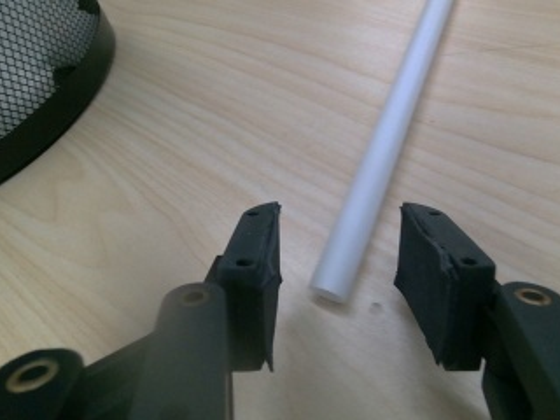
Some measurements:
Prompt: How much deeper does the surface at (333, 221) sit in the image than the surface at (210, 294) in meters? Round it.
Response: 0.07 m

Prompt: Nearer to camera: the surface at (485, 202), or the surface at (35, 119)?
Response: the surface at (485, 202)

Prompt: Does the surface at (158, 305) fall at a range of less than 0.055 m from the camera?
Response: nope

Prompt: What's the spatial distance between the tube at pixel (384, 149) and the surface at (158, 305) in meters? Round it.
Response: 0.10 m

